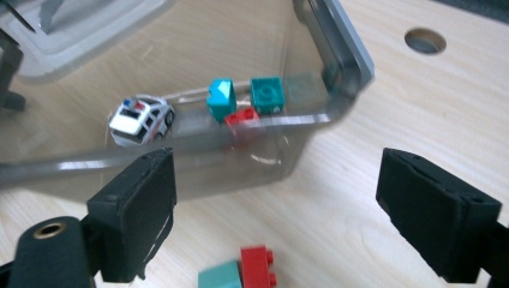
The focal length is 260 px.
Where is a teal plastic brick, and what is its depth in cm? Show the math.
Position in the image: (268, 94)
Opposite edges: (251, 95), (283, 95)
Size in pixels = 283 - 251 = 32 px
Real size ≈ 3.4 cm
Distance = focal length · real size / size in pixels = 260 · 3.4 / 32 = 27.6 cm
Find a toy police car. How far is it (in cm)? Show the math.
Position in the image: (142, 119)
Opposite edges: (110, 129), (173, 108)
Size in pixels = √((173 - 110)² + (129 - 108)²) = 66 px
Real size ≈ 6.4 cm
Distance = focal length · real size / size in pixels = 260 · 6.4 / 66 = 25.2 cm
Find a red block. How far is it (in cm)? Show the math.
Position in the image: (257, 257)
Opposite edges: (242, 269), (268, 266)
Size in pixels = √((268 - 242)² + (269 - 266)²) = 26 px
Real size ≈ 1.9 cm
Distance = focal length · real size / size in pixels = 260 · 1.9 / 26 = 19.0 cm
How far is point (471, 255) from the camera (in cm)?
6.4
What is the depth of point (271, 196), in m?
0.245
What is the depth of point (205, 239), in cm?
23.0
